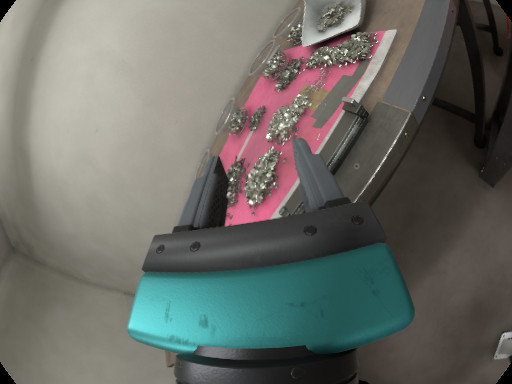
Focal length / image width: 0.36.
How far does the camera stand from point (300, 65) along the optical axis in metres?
0.327

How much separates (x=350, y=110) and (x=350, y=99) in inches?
0.52

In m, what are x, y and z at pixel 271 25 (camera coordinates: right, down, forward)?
(0.070, -0.750, 0.594)

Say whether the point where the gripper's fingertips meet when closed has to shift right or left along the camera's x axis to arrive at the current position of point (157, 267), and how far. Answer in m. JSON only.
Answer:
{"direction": "left", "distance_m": 0.041}

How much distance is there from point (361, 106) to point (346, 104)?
0.019 metres

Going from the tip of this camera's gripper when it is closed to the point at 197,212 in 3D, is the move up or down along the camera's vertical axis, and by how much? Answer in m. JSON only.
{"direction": "down", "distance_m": 0.037}

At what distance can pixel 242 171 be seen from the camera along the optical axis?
408mm

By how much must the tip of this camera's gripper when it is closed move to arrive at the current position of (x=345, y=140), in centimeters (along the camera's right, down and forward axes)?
(9.5, -3.0, 2.8)

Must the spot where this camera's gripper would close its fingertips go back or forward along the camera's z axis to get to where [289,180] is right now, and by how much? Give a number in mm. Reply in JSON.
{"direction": "forward", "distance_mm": 111}

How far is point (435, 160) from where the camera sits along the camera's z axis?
0.557 m

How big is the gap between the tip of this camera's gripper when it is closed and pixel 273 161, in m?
0.165

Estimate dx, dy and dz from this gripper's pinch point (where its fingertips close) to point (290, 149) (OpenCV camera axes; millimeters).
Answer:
(52, -41, 130)

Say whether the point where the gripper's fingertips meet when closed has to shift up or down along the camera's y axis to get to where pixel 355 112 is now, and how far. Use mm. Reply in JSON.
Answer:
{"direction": "up", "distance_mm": 58}

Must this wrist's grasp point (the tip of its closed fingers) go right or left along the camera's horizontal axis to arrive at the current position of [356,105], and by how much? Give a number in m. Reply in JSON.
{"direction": "right", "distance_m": 0.104}

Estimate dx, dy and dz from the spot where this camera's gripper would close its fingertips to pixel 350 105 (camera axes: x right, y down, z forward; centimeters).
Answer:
(10.0, -6.8, 1.6)

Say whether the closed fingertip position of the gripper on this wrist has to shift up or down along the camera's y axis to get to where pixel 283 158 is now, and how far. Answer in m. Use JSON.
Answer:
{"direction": "up", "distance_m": 0.028}

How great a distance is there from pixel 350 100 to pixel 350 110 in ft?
0.041

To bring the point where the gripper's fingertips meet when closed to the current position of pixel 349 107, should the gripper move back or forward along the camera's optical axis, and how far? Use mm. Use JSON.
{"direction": "forward", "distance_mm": 19}

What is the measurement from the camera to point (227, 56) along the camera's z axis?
0.642 metres

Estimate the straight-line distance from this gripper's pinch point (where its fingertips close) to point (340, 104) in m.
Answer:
0.153
